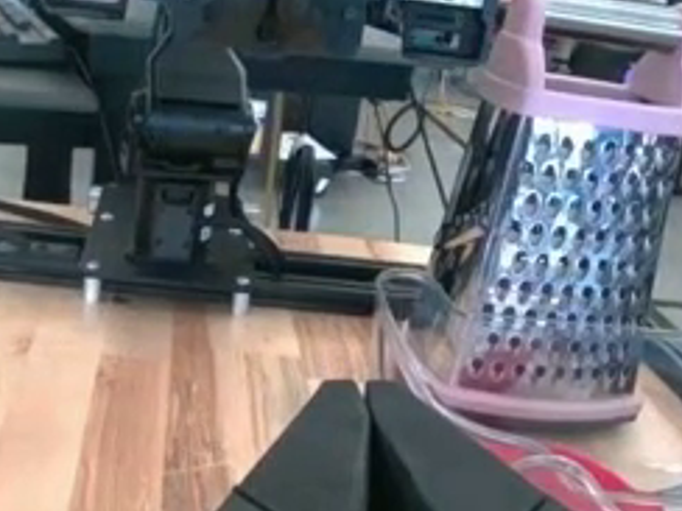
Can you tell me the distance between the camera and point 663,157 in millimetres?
537

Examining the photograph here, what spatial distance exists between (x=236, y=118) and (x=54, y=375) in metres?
0.212

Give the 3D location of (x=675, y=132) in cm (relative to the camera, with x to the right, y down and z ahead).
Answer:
(18.9, -7.0, 52.9)

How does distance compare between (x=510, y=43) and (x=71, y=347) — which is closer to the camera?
(x=510, y=43)

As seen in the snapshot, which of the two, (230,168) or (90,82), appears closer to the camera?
(230,168)

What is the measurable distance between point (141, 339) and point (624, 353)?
12.07 inches

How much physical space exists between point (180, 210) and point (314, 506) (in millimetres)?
590

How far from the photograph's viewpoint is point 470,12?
0.387m

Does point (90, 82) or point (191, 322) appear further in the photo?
point (90, 82)

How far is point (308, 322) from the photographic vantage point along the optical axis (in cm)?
66.3

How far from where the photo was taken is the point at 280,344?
61.9 cm

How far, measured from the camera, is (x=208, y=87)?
0.610 m

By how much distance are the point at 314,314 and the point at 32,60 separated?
53.8 cm

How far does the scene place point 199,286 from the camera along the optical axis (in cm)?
65.1

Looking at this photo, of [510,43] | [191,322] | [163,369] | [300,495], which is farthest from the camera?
[191,322]

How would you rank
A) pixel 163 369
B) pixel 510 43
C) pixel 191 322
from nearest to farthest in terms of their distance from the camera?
pixel 510 43
pixel 163 369
pixel 191 322

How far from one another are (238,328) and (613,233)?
0.255 meters

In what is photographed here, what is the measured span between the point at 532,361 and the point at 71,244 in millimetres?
347

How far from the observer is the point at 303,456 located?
81mm

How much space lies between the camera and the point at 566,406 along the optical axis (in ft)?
1.850

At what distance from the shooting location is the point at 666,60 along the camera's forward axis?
53.7cm

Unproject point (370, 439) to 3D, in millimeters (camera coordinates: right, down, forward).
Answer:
(3, 18, 86)

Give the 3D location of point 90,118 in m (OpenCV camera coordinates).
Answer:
(-0.264, -0.143, 0.935)
